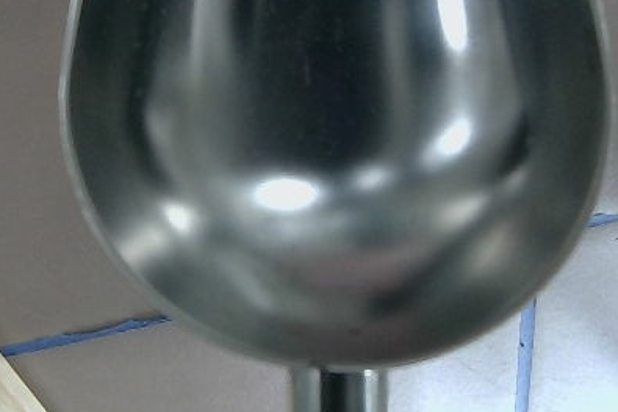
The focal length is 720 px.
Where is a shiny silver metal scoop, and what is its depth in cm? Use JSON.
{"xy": [337, 88], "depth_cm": 13.8}
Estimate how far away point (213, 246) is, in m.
0.13
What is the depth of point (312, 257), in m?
0.13
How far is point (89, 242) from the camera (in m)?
0.40
